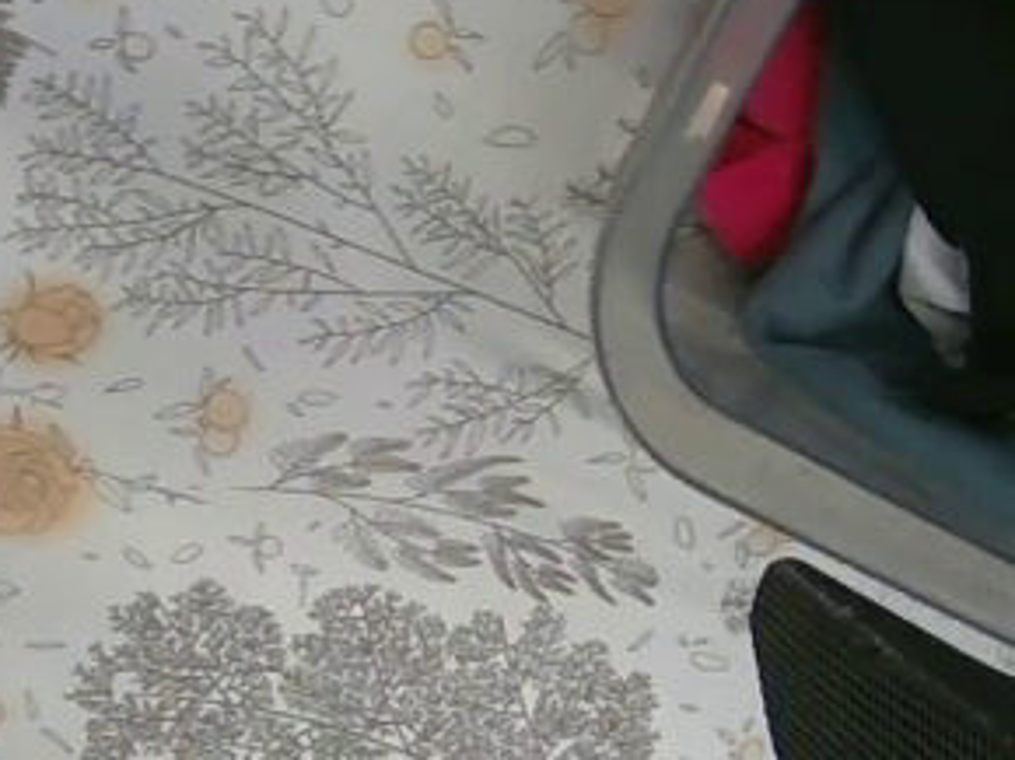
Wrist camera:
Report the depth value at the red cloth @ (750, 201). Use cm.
Approx. 30.8 cm.
